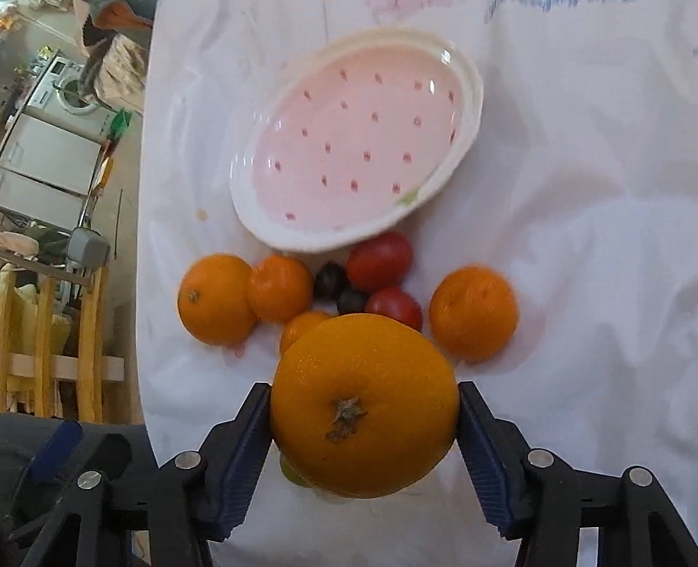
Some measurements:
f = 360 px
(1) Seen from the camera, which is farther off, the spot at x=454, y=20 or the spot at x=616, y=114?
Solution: spot at x=454, y=20
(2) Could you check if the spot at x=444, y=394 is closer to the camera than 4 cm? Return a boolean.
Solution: false
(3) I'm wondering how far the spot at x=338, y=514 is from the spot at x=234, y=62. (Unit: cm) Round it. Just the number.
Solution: 45
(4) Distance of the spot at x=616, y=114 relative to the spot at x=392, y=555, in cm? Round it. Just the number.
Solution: 28
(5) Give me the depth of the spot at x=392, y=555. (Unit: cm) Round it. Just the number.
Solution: 15
